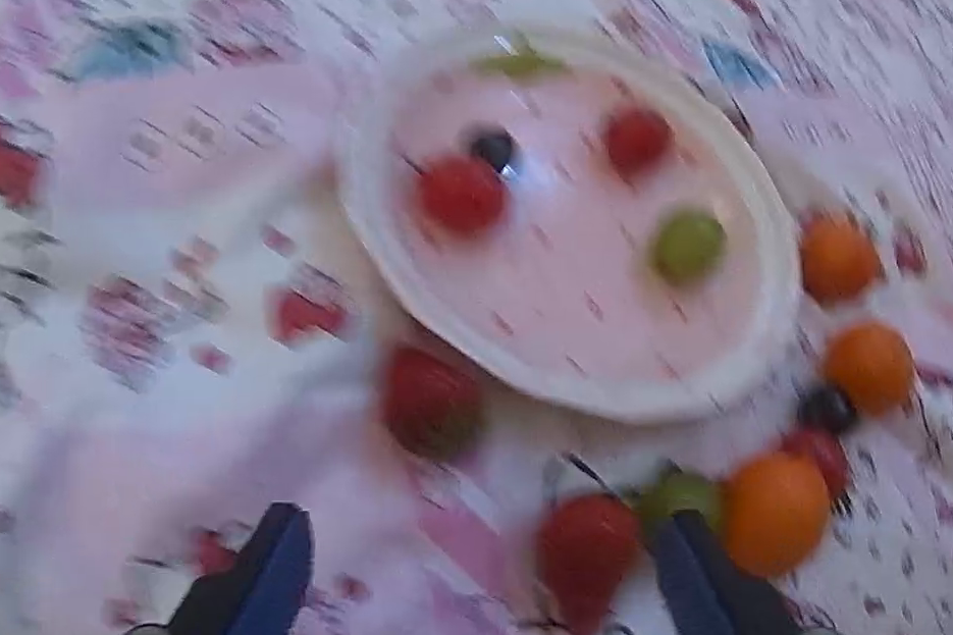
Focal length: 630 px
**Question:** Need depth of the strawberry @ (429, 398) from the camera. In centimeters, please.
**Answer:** roughly 18.1 cm

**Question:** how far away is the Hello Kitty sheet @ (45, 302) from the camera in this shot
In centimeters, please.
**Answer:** roughly 18.0 cm

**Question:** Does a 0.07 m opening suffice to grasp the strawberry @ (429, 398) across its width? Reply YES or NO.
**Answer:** YES

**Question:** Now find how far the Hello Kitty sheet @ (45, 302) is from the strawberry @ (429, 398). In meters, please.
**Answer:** roughly 0.140 m

